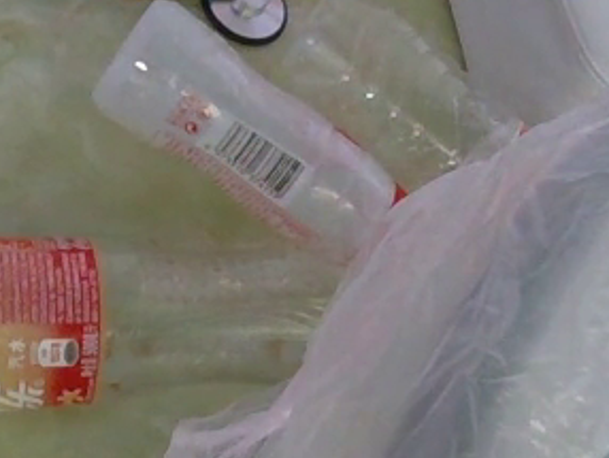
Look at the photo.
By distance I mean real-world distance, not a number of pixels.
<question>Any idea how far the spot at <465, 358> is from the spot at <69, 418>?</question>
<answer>About 28.2 cm apart.</answer>
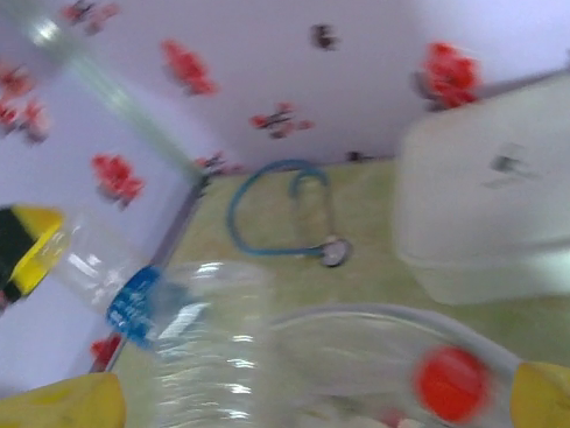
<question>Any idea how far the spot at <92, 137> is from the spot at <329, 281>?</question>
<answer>About 53.7 cm apart.</answer>
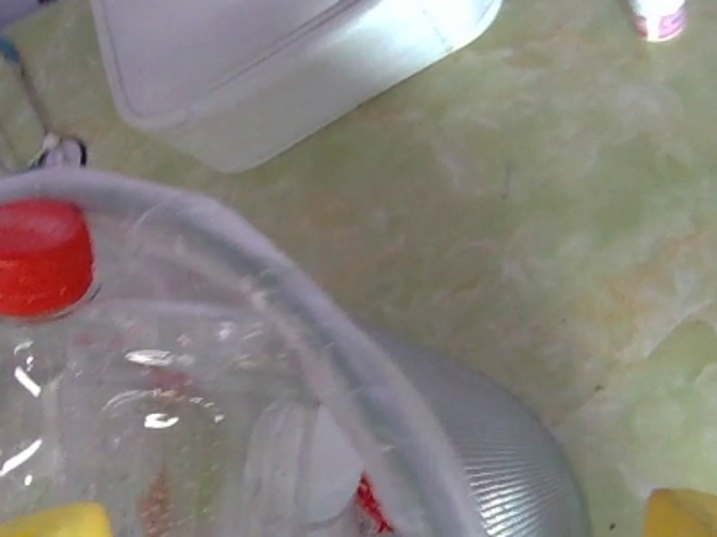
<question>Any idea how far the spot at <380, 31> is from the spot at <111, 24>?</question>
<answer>About 19.6 cm apart.</answer>
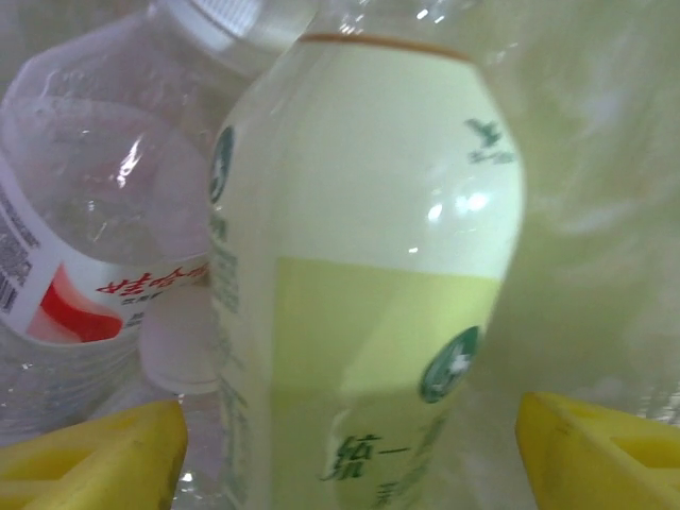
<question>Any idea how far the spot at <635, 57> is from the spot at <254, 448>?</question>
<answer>About 11.3 cm apart.</answer>
